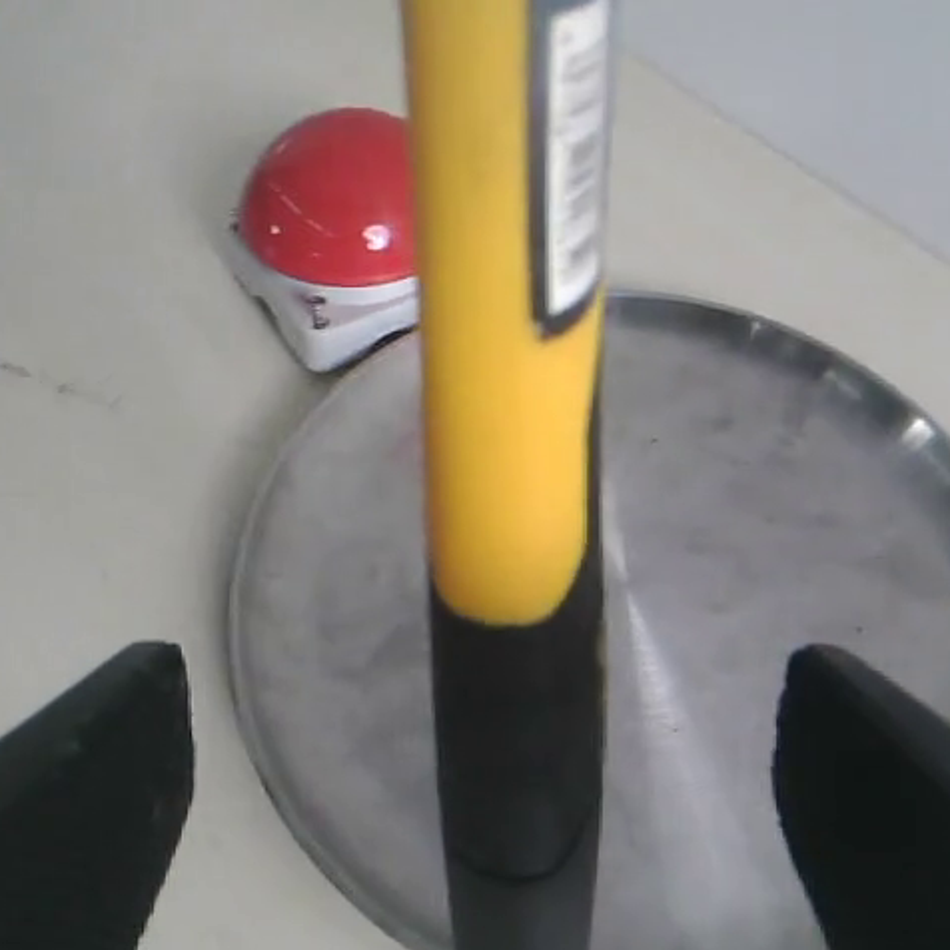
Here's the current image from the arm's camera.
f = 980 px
- The red dome: how far in front of the fingers, along the direction the hand points? Report lengths in cm.
- 29.0cm
- Teleop check: in the wrist view, should I jog up or down to line up with the red dome, and how far? Report lengths in cm.
- 2.7cm up
- How far ahead along the tool axis is the plate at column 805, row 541 from the TCP? Report lengths in cm.
- 22.7cm
